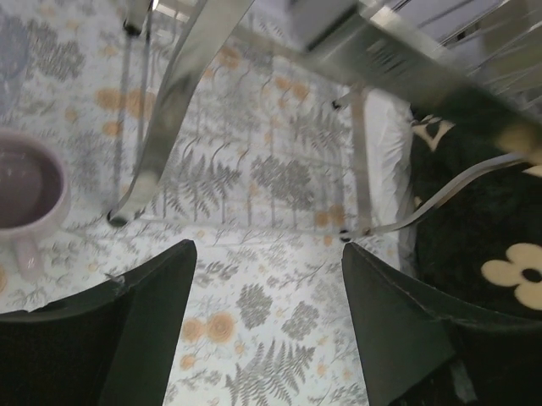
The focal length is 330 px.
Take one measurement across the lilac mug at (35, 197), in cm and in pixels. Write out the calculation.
Physical size ≈ 12.4 cm
Edge pixels: (35, 139), (35, 280)
Apparent size = 280 − 139 = 141 px
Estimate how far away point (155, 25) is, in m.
0.465
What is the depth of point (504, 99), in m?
0.161
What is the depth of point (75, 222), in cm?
36.6
